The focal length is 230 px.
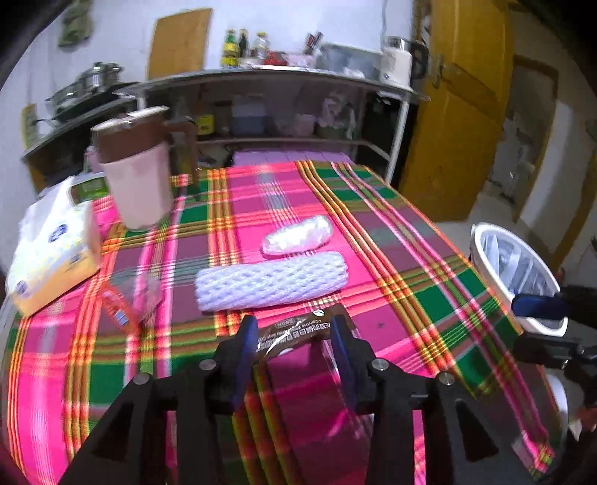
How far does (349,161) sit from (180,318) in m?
1.026

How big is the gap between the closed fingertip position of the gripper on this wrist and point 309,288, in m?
0.042

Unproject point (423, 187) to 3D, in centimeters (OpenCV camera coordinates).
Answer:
(68.6, -39.6, 105.7)

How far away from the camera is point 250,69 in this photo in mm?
544

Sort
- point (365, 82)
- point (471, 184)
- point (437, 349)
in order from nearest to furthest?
1. point (437, 349)
2. point (365, 82)
3. point (471, 184)

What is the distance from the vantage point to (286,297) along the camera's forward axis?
0.165 metres

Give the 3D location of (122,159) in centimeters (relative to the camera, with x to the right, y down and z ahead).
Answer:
(-17.4, -10.2, 16.5)

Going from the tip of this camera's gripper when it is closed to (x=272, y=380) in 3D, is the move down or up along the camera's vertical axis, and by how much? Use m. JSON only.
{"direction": "down", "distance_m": 0.042}

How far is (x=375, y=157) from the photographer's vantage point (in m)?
1.056

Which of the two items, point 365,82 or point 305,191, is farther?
point 365,82

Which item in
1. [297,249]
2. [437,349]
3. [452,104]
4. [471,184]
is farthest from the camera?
[471,184]

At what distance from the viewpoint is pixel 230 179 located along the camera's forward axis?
32.8 cm

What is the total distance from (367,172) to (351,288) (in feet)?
0.962

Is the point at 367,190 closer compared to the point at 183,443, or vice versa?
the point at 183,443

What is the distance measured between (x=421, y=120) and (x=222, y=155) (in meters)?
1.000

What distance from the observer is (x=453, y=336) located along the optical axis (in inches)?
6.32

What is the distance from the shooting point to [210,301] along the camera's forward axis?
14.8 centimetres

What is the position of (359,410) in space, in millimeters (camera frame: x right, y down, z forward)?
(21, 49, 62)

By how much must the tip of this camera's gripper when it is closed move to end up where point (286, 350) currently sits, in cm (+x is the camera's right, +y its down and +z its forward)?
(-0.6, 2.5, 1.5)

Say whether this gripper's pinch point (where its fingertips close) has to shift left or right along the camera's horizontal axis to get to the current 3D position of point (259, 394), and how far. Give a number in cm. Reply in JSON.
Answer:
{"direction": "left", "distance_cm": 2.3}

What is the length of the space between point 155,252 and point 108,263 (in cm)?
6.0

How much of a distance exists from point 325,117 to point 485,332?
1089 mm

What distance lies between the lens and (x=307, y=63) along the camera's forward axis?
0.802m

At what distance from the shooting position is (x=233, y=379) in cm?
7.3

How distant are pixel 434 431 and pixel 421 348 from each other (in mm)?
123

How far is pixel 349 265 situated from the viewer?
0.708 ft

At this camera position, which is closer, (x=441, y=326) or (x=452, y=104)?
(x=441, y=326)
